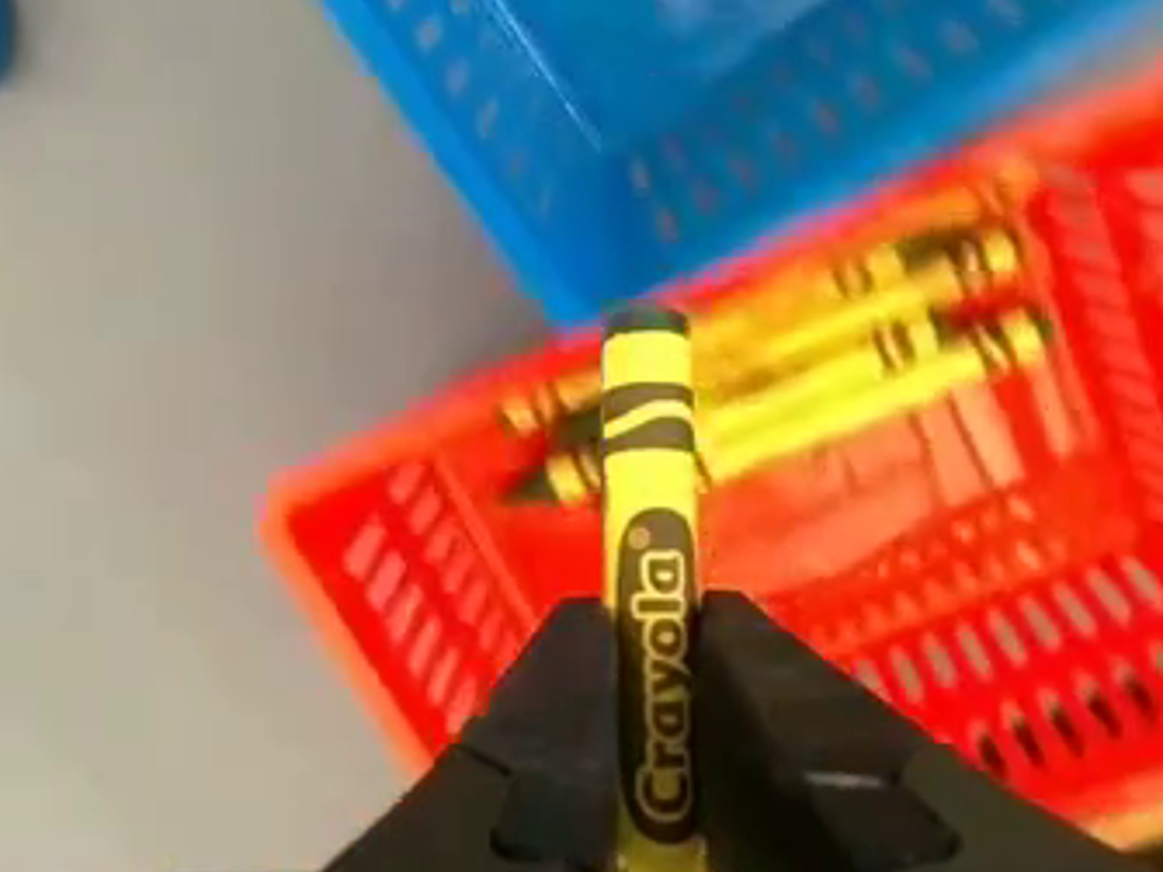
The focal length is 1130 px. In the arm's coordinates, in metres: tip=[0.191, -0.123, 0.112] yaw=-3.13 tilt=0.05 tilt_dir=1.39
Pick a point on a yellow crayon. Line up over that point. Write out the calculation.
Yellow crayon: pixel (643, 620)
Going straight down, the gripper lands at: (601, 322)
Offset right in the image: about -0.001 m
Offset up in the image: about 0.010 m, after correcting for the viewing angle (in raw pixels, the point is below the landing spot)
Image right, in the arm's axes = (cos(yaw), sin(yaw)) = (cos(-3.13), sin(-3.13)) = (-1.000, -0.012)
Image up, in the arm's axes = (-sin(yaw), cos(yaw)) = (0.012, -1.000)
Move = offset right * image right + offset up * image up = -0.001 * (-1.000, -0.012) + 0.010 * (0.012, -1.000) = (0.001, -0.010) m
Goal = tip + move = (0.191, -0.123) + (0.001, -0.010) = (0.192, -0.133) m
Distance to move = sqrt(0.001^2 + (-0.010)^2) = 0.010 m
Lined up before moving (within 0.02 m)? 0.010 < 0.02, so yes
